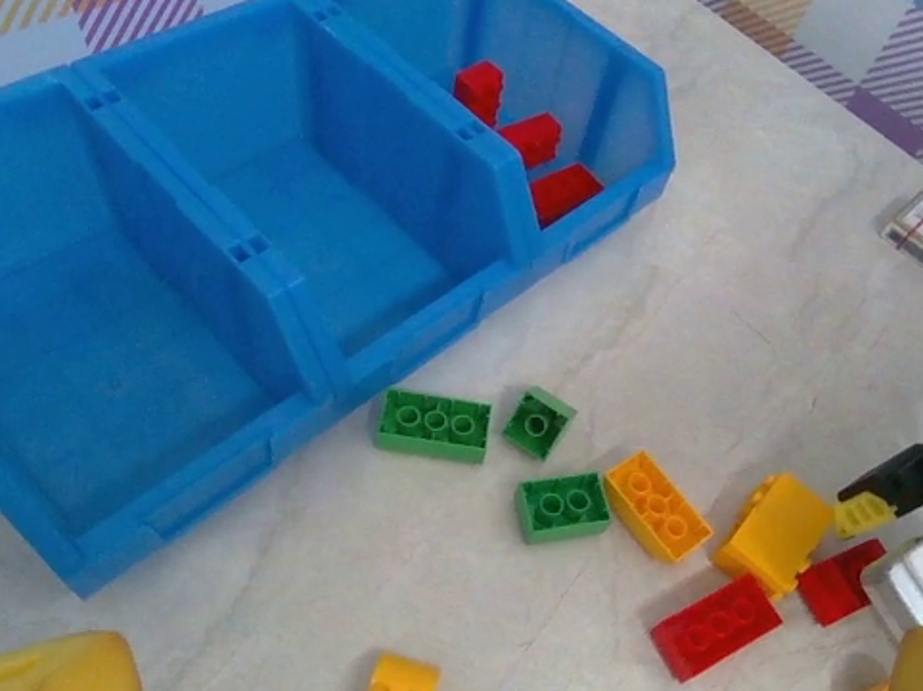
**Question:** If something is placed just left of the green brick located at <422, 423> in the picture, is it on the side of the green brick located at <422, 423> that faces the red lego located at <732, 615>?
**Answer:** no

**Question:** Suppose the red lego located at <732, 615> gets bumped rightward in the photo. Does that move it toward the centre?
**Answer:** no

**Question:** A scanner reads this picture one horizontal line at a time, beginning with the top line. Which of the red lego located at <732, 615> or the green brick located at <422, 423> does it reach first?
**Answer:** the green brick

